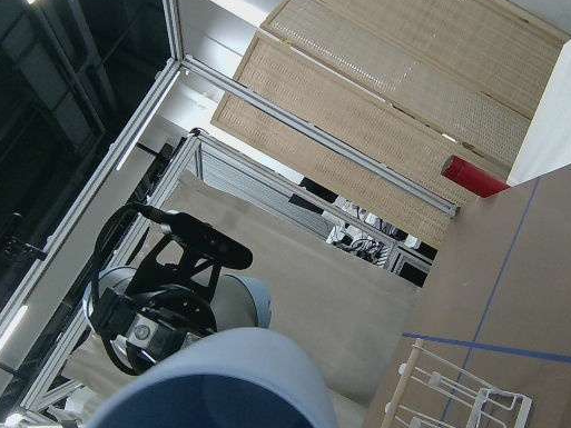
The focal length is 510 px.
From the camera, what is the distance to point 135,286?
45.0cm

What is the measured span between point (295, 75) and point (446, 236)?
822 millimetres

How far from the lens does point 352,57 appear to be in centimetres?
193.3

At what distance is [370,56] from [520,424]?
149.6cm

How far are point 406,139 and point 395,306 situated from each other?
61.2cm

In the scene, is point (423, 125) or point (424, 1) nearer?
point (423, 125)

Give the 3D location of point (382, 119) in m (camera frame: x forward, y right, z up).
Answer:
(1.861, 0.354, 0.347)

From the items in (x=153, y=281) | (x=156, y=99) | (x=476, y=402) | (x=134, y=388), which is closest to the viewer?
(x=134, y=388)

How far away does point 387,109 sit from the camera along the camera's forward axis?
187.3 cm

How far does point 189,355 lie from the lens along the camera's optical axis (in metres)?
0.155

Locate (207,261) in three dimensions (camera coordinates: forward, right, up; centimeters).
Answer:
(47.5, -7.1, -4.4)

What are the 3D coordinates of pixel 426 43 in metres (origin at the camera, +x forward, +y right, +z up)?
(2.002, 0.560, 0.676)

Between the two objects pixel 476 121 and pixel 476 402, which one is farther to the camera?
pixel 476 121

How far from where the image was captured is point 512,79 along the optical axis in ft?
6.600

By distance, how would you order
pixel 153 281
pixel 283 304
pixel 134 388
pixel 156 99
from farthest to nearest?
1. pixel 283 304
2. pixel 156 99
3. pixel 153 281
4. pixel 134 388

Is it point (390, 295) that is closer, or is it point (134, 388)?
point (134, 388)

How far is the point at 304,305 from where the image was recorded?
1849 mm

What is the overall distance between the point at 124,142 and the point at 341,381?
3.567 ft

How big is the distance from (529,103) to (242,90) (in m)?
1.220

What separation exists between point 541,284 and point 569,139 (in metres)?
0.508

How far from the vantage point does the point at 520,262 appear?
1.009 m

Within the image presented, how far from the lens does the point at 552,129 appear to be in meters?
1.341

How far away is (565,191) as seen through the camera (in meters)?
0.978
